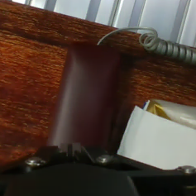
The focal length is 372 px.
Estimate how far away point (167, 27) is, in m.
0.34
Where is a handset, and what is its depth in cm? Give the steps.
Position in the image: (87, 100)
Endpoints: (59, 91), (117, 104)
Size in pixels = √((117 − 59)² + (104 − 91)²) = 59 px
Physical size ≈ 5.0 cm
Distance = focal length × physical size / size in pixels = 372 × 5.0 / 59 = 31.5 cm
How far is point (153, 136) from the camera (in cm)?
27.0
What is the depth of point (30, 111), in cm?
33.2
